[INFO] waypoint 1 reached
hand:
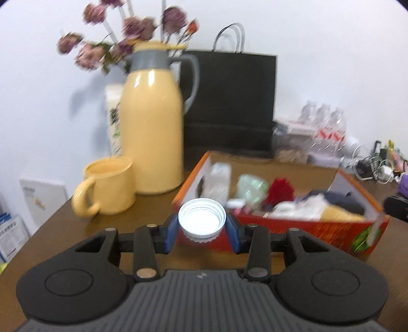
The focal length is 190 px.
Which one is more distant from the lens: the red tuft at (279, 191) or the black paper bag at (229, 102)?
The black paper bag.
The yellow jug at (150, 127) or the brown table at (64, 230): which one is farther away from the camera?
The yellow jug.
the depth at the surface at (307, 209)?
25.7 centimeters.
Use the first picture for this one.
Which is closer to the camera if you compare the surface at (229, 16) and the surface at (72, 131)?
The surface at (229, 16).
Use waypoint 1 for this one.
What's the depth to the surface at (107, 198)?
29.6 centimeters.
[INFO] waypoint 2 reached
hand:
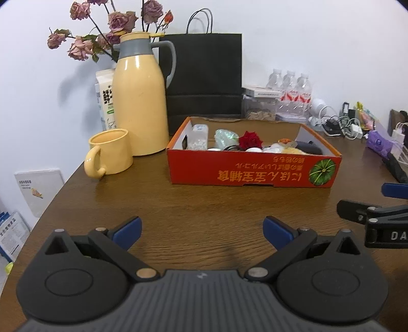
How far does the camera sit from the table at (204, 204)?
29.8 centimeters.
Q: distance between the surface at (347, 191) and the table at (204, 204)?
29.7 centimeters.
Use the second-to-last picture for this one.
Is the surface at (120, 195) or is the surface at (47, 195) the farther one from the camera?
The surface at (47, 195).
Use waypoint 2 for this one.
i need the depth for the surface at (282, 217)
26.5 centimeters.
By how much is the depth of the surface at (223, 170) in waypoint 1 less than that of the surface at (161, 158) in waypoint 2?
10.0 centimeters.
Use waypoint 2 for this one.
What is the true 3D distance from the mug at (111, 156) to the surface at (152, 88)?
18.3 centimeters.
